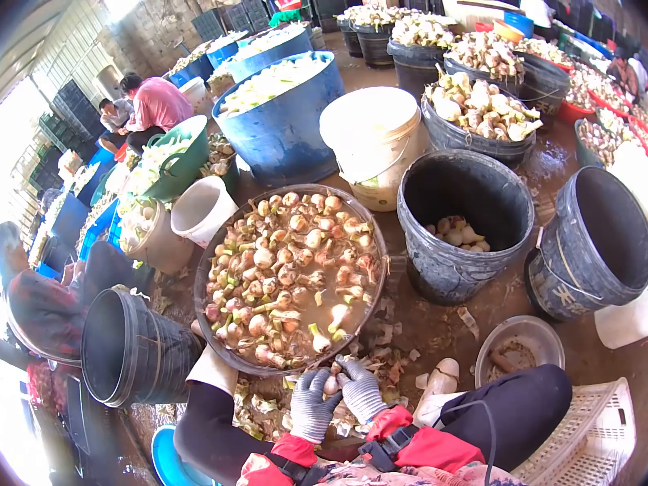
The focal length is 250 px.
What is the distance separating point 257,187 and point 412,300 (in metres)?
0.924

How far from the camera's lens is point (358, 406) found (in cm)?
36.2

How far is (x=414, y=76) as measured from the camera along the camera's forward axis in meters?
1.038

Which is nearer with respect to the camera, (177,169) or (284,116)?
(284,116)

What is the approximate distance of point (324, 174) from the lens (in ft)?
3.416

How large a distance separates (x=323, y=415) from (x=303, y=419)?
0.128 ft

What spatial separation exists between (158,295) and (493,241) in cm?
142.3

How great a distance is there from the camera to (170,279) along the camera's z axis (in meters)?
1.085

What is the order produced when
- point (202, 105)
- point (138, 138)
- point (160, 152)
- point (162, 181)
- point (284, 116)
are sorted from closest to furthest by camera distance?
point (284, 116) → point (162, 181) → point (160, 152) → point (138, 138) → point (202, 105)

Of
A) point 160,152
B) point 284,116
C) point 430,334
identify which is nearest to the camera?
point 430,334

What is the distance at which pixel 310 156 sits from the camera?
3.086 feet

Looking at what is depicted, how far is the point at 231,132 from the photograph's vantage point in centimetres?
85.4

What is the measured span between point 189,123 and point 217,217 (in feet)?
2.444

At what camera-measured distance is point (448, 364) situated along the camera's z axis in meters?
0.584

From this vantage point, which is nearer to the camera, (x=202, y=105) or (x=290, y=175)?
(x=290, y=175)

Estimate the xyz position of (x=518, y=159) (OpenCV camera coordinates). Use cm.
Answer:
(51.7, -22.8, 49.4)

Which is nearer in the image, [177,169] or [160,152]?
[177,169]

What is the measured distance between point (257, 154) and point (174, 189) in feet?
1.467

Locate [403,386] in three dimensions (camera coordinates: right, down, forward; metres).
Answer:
(0.229, 0.415, 0.615)

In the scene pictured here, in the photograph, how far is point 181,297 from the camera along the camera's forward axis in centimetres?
100.2

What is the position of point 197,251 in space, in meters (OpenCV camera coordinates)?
(-0.609, 0.039, 1.103)

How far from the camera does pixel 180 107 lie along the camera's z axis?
1502 mm

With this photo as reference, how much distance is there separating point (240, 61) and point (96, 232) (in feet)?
5.179
